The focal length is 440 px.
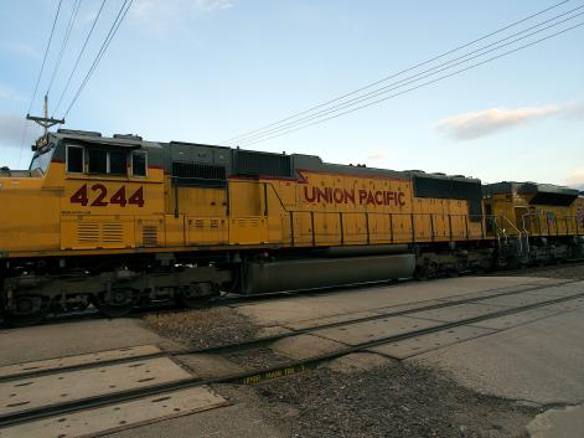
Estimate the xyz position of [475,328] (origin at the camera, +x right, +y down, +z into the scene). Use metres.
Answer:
(2.81, 1.67, 6.71)

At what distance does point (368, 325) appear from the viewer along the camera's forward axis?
707 centimetres

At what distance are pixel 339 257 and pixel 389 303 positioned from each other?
9.56ft

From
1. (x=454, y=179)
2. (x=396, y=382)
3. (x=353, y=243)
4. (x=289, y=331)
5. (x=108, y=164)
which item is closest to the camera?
(x=396, y=382)

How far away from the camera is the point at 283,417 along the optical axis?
372cm

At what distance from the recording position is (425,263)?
14.5 meters

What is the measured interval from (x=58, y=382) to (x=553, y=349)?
5.75m

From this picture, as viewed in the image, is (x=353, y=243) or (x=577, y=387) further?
(x=353, y=243)

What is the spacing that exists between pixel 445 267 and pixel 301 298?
6.75 m

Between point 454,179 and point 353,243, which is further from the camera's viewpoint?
point 454,179

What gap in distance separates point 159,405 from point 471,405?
277 cm

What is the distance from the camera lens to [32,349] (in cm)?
606

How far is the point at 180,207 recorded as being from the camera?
9.44m

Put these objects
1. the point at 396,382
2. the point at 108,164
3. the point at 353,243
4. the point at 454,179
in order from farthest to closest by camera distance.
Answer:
the point at 454,179 → the point at 353,243 → the point at 108,164 → the point at 396,382

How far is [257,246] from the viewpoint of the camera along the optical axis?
406 inches

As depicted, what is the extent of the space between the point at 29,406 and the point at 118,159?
17.9ft

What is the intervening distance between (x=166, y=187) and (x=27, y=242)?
8.90 ft

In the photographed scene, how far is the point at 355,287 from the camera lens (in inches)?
512

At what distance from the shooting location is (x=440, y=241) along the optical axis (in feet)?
48.2

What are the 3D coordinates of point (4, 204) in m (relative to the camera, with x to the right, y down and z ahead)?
(-4.82, -0.25, 7.49)

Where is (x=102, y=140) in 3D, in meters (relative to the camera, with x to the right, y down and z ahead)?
(-3.53, -1.45, 8.28)

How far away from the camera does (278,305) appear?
9.46 metres

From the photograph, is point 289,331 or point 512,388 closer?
point 512,388
